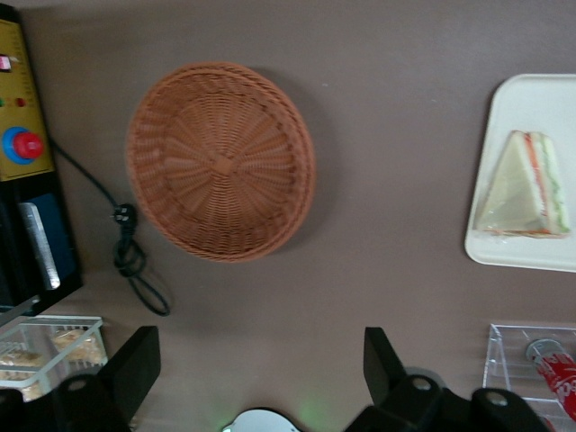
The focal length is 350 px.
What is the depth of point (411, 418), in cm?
8.6
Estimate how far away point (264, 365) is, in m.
0.677
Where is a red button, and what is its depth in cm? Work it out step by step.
Location: (29, 148)
Edge pixels: (28, 131), (28, 158)
Apparent size = 158 - 131 = 27 px
Physical size ≈ 4.2 cm
Depth = focal length * physical size / apparent size = 350 * 4.2 / 27 = 54.4 cm
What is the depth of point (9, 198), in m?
0.529
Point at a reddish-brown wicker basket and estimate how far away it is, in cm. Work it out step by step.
Location: (222, 166)
Edge pixels: (150, 90), (293, 233)
Apparent size = sqrt((293 - 150)^2 + (233 - 90)^2) = 202 px
Physical size ≈ 28.8 cm
Depth = focal length * physical size / apparent size = 350 * 28.8 / 202 = 49.9 cm
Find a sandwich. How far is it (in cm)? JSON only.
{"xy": [525, 204], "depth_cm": 42.8}
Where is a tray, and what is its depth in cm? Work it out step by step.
Location: (531, 103)
Edge pixels: (520, 75), (520, 266)
Apparent size = 266 - 75 = 191 px
Physical size ≈ 27.0 cm
Depth = focal length * physical size / apparent size = 350 * 27.0 / 191 = 49.5 cm
